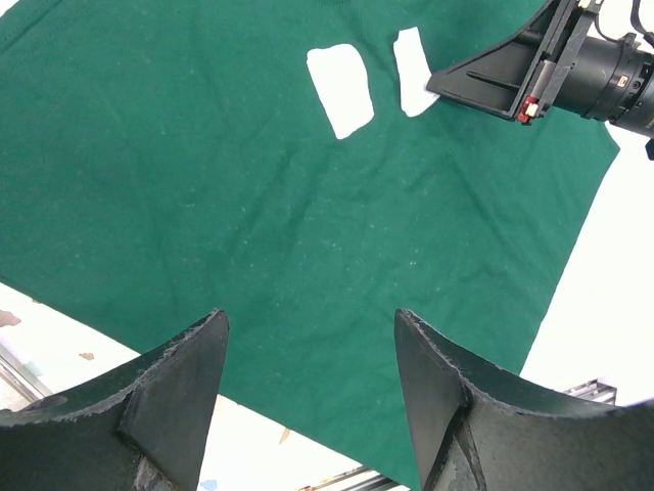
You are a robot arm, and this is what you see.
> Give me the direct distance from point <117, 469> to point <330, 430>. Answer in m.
approx 0.313 m
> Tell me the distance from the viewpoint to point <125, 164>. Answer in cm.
Looks like 24.0 cm.
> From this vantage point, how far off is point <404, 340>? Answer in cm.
13.0 cm, roughly.
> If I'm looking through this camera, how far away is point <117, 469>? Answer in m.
0.068 m or so.
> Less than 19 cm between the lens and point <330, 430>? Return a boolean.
False
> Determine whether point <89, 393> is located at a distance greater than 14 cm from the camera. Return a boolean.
False
